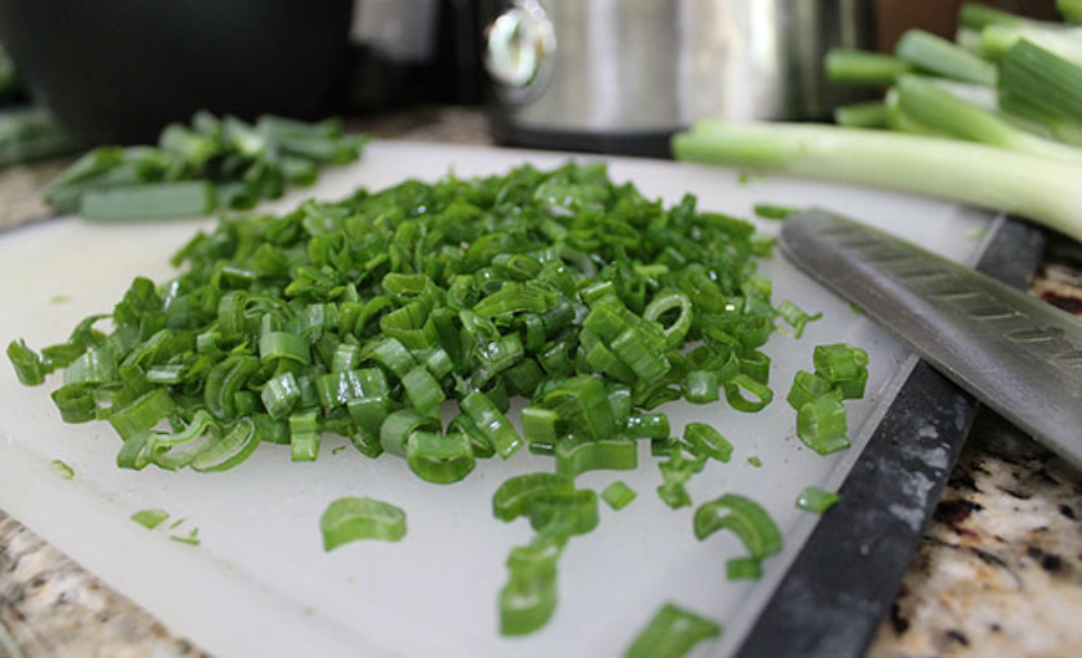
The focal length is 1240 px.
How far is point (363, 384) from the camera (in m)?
0.22
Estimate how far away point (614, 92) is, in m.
0.38
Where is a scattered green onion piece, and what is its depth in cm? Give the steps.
Position in the image: (529, 588)
Edge pixels: (514, 635), (543, 541)
Size in the image = √((543 - 514)² + (635 - 541)²) = 98 px
Actual size ≈ 1.5 cm
Distance from the camera = focal length × actual size / size in the image = 1240 × 1.5 / 98 = 19.0 cm
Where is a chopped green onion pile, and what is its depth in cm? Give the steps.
Position in the image: (455, 348)
Edge pixels: (8, 348), (866, 356)
Size in the image = √((866 - 8)² + (356 - 348)²) = 858 px
Actual size ≈ 16.4 cm
Distance from the camera = focal length × actual size / size in the image = 1240 × 16.4 / 858 = 23.7 cm
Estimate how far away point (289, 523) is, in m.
0.21
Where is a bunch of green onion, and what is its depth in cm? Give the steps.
Position in the image: (201, 170)
Edge pixels: (45, 195), (363, 137)
Size in the image = √((363 - 45)² + (195 - 137)²) = 323 px
Actual size ≈ 9.9 cm
Distance from the camera = focal length × actual size / size in the image = 1240 × 9.9 / 323 = 38.0 cm
